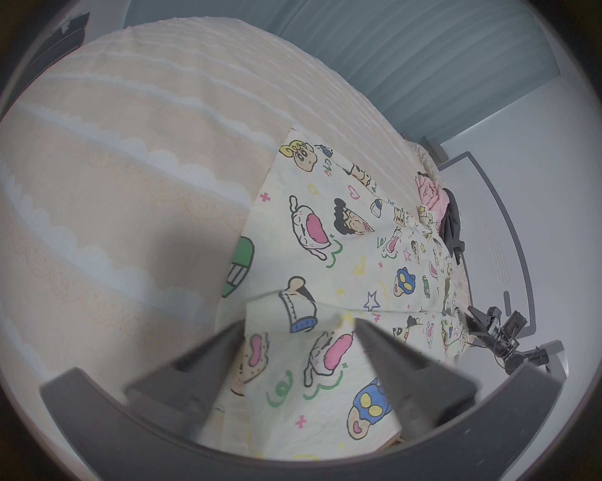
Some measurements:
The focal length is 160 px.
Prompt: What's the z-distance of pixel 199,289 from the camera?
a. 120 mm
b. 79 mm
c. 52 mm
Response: b

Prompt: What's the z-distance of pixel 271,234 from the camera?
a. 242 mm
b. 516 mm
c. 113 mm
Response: c

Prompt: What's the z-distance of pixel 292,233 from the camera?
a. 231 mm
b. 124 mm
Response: b

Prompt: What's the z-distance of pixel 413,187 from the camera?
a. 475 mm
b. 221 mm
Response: a

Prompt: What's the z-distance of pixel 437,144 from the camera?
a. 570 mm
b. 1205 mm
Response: b

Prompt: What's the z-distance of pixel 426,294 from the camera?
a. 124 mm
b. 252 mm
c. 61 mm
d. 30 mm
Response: b

